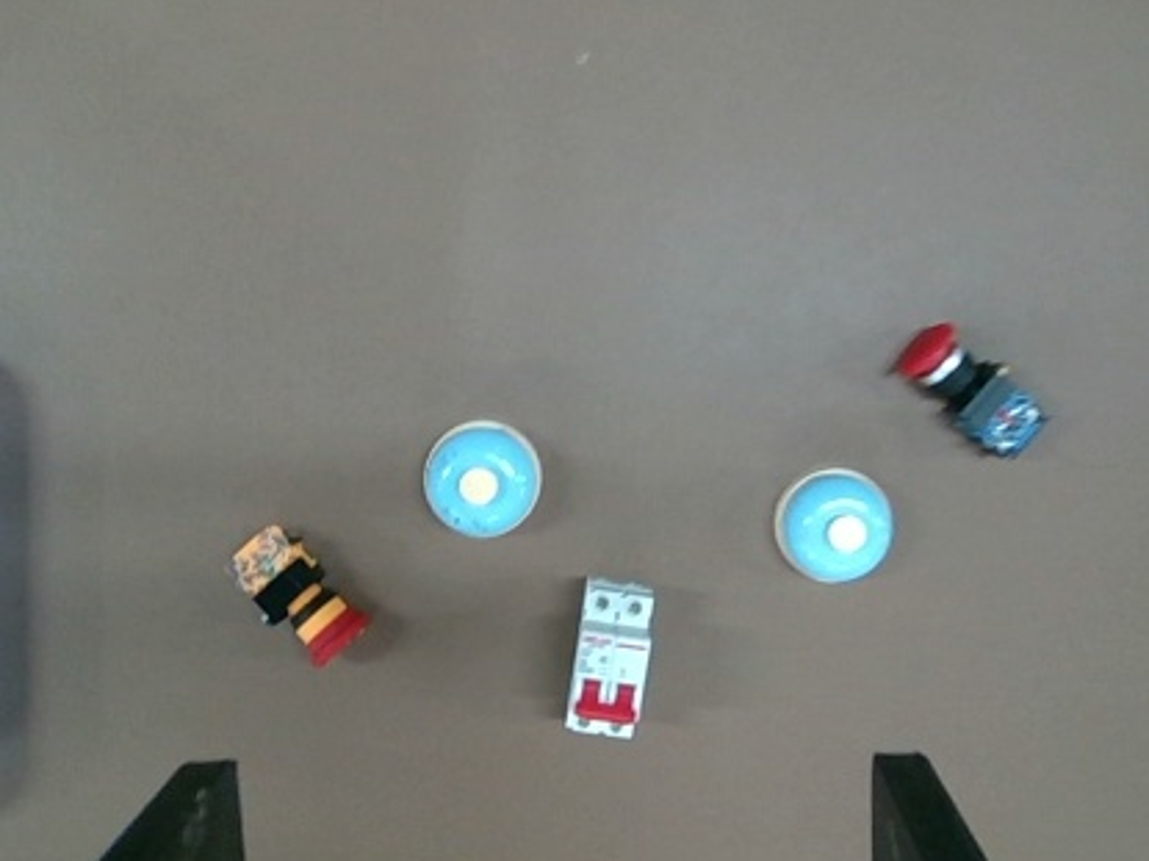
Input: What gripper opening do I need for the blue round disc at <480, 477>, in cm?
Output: 6.0 cm
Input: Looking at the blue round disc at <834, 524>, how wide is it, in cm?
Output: 6.2 cm
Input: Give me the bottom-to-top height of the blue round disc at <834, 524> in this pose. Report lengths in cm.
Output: 4.1 cm
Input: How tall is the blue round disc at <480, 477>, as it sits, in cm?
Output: 4.1 cm
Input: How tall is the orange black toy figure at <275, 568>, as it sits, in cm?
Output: 3.4 cm
